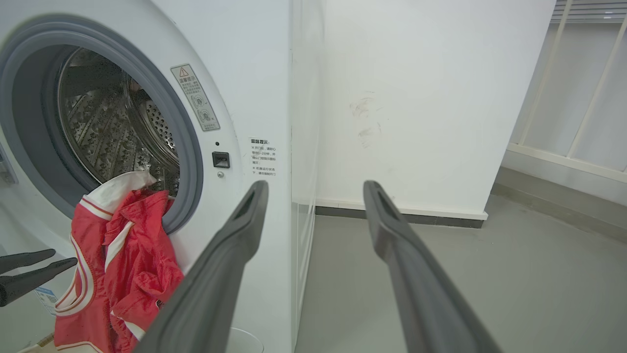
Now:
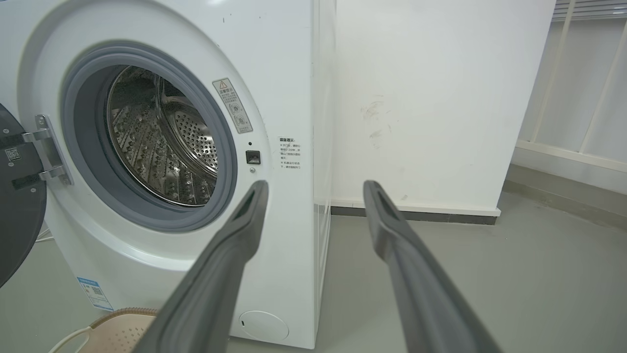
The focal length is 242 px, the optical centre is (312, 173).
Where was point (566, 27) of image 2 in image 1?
[561, 30]
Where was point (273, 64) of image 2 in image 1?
[242, 49]
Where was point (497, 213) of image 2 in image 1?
[485, 216]
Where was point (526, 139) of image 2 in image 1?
[515, 142]
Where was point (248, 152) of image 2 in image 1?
[214, 153]
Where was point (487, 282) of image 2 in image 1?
[473, 290]
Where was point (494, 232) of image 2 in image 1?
[480, 236]
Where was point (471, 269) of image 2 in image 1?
[458, 276]
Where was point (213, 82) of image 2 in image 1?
[172, 69]
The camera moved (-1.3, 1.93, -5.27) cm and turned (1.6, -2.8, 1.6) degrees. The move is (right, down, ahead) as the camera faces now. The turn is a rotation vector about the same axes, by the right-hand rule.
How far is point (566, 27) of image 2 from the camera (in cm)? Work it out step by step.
In image 1: (561, 30)
Lens distortion: too large to triangulate
Depth by eye ≈ 101.5 cm
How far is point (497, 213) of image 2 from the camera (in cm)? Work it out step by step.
In image 1: (485, 216)
Lens distortion: small
Corrected for the turn = (485, 216) rotated by (-1.6, 2.8, -1.6) degrees = (506, 220)
Parallax in x = 506 - 497 = 9 px, too small to triangulate
Depth by eye ≈ 98.1 cm
